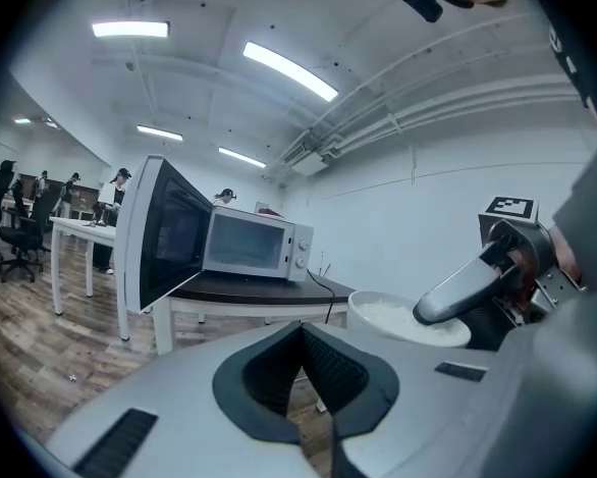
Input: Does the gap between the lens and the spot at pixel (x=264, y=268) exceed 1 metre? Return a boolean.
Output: false
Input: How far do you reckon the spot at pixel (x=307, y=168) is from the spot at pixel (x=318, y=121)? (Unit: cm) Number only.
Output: 121
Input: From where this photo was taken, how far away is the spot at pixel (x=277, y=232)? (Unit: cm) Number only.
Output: 63
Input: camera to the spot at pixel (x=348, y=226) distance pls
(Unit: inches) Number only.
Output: 102
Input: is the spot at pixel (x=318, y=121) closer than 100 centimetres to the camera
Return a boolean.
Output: false
